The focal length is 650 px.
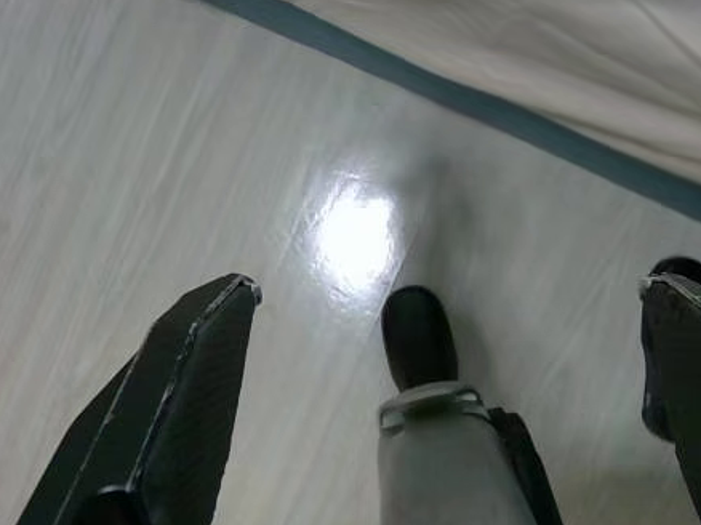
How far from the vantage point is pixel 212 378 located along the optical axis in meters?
0.09

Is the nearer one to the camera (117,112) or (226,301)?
(226,301)

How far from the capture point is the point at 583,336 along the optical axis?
66.6cm

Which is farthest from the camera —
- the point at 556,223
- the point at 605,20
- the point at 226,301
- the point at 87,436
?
the point at 556,223

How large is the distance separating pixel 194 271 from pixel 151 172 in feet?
0.36

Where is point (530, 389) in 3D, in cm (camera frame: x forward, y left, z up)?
(67.4, -18.8, -13.2)

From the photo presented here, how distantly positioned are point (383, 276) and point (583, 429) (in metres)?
0.26

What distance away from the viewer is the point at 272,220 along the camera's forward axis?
0.68 m

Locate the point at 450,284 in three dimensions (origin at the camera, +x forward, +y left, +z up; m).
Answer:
(0.673, -0.105, -0.022)

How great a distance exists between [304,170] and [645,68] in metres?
0.40

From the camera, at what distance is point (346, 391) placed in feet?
2.26

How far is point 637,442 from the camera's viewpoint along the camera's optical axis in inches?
26.31

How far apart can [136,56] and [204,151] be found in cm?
11.9

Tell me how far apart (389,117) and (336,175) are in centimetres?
8.0

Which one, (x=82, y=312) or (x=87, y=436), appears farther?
(x=82, y=312)

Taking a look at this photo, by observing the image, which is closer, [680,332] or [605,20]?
[680,332]

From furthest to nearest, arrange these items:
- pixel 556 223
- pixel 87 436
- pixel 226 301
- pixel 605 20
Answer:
pixel 556 223 > pixel 605 20 > pixel 226 301 > pixel 87 436

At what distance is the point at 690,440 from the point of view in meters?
0.09

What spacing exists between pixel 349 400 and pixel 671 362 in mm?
606

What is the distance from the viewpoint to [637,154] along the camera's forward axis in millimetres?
425

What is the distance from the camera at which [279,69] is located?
66.9 centimetres

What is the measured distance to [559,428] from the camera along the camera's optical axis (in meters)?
0.67

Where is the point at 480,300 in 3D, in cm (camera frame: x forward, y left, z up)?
(67.2, -13.6, -3.8)
